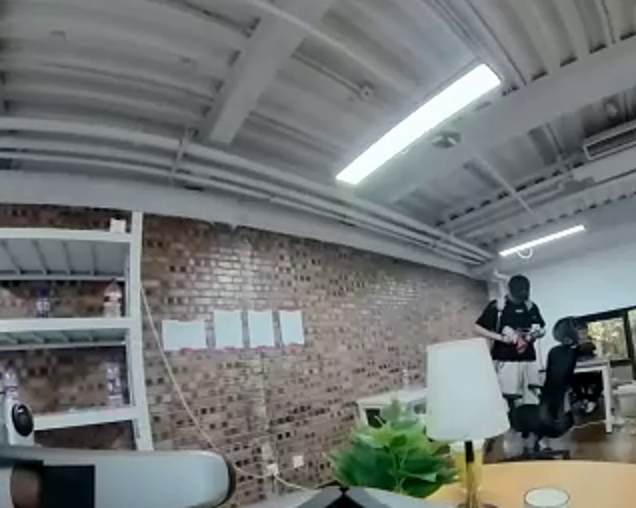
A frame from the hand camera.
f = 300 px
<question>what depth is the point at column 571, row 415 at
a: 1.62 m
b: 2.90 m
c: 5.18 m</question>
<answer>a</answer>
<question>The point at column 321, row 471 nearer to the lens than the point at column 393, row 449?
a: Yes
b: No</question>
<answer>b</answer>
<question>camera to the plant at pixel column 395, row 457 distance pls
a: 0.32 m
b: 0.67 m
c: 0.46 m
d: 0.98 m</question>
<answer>a</answer>
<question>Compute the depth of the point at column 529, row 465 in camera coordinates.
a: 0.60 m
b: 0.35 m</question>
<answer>a</answer>
